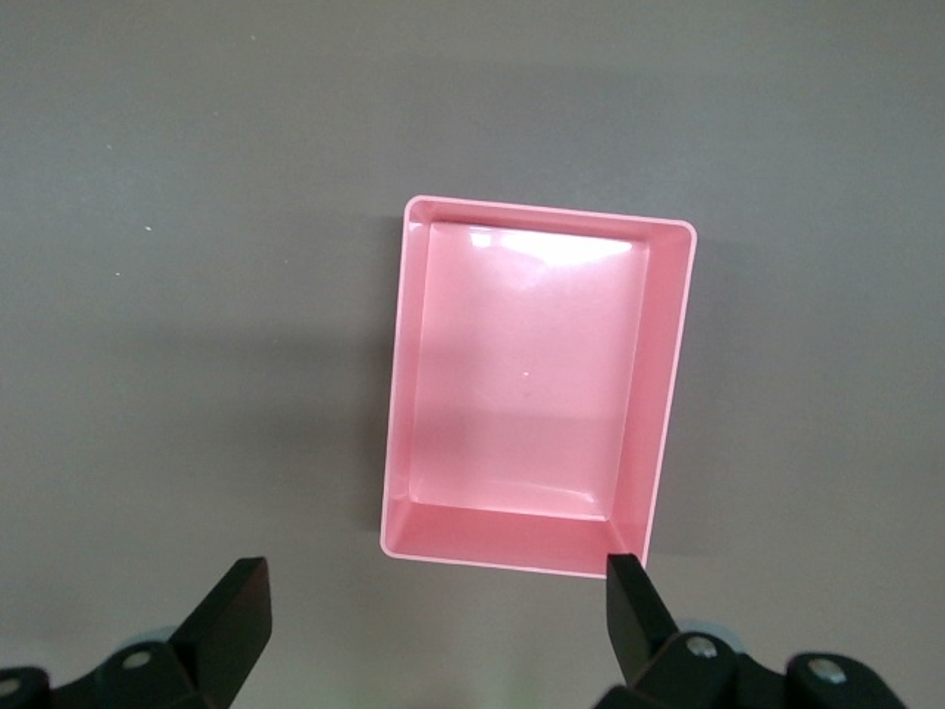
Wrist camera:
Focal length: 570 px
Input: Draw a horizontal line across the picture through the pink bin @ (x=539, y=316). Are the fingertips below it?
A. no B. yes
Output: B
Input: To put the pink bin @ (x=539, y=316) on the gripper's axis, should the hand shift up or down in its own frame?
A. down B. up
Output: B
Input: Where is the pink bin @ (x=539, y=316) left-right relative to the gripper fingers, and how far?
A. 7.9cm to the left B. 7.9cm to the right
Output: B
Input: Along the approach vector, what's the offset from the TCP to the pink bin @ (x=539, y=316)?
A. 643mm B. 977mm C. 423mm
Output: C
